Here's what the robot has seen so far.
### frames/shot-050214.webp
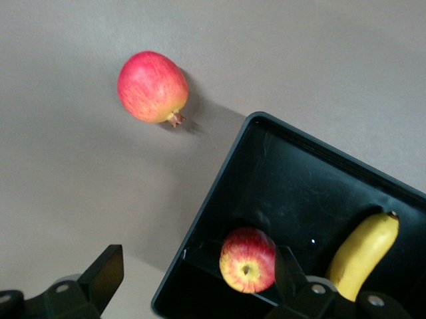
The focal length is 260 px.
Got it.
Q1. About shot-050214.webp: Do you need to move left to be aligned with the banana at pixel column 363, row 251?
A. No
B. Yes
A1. A.

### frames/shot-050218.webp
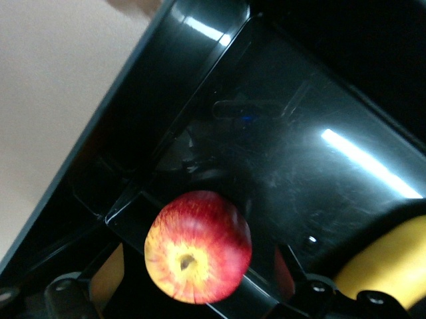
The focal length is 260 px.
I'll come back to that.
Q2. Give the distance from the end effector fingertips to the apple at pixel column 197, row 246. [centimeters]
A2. 1.5 cm

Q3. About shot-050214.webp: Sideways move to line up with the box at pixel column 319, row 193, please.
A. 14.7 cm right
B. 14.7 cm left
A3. A.

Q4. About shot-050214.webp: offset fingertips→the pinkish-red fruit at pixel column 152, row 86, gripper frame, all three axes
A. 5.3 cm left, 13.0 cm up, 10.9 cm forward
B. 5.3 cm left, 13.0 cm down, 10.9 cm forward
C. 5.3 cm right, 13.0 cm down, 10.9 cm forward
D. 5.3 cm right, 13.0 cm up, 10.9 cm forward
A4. A.

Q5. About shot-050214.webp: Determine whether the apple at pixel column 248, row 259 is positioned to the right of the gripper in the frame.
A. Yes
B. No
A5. A.

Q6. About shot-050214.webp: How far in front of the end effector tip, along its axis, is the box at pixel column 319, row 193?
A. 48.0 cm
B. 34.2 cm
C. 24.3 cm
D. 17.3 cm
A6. D.

